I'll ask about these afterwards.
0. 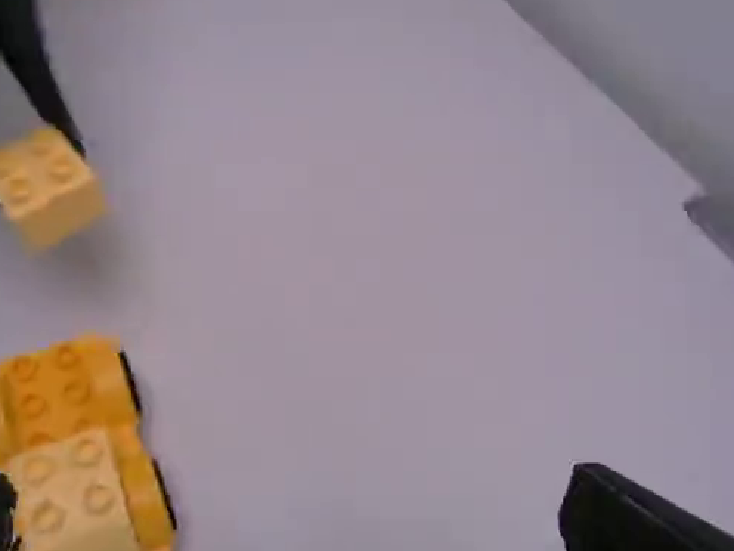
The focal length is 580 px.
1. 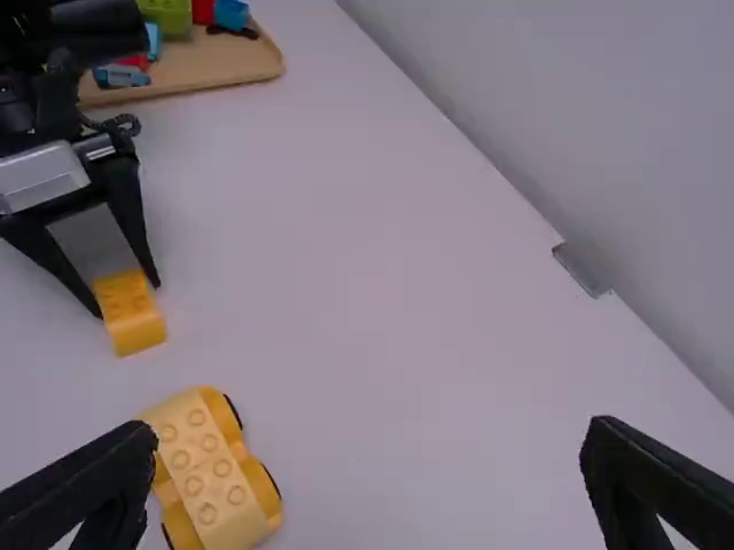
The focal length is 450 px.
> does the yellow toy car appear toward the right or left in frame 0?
Left.
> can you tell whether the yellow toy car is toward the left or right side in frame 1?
Left.
